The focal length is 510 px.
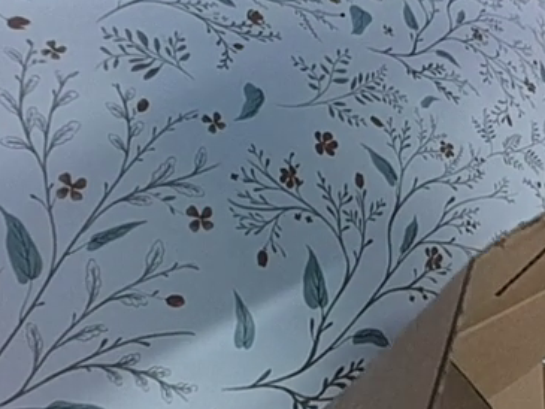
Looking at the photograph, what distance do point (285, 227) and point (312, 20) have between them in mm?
155

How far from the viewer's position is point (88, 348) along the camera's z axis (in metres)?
0.20

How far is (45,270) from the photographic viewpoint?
7.82 inches

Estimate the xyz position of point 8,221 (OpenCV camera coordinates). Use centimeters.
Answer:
(-11.3, 0.7, 19.9)

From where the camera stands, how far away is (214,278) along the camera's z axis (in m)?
0.23

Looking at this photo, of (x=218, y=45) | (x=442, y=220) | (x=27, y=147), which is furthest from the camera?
(x=442, y=220)

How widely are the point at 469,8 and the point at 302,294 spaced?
1.156 feet

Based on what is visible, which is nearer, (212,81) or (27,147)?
(27,147)

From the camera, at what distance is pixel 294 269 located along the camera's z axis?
0.829 ft

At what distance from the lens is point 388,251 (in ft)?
0.93

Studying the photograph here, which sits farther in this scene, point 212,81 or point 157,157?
point 212,81

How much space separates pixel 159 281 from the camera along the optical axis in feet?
0.72

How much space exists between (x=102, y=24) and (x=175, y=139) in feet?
0.26

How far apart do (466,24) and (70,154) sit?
369 millimetres

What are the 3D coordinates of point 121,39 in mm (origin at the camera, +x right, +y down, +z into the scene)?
(-82, -88, 257)

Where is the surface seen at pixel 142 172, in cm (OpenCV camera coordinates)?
(-6.2, -1.5, 23.6)

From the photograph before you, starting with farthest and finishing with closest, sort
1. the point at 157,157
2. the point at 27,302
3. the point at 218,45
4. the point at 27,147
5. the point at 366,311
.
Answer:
the point at 218,45, the point at 366,311, the point at 157,157, the point at 27,147, the point at 27,302

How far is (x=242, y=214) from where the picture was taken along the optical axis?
0.25 m

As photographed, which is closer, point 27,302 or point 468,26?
point 27,302

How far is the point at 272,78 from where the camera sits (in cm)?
29.3

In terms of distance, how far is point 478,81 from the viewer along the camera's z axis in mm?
398

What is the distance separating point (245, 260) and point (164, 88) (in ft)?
0.32

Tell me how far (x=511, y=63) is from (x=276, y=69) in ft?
0.91
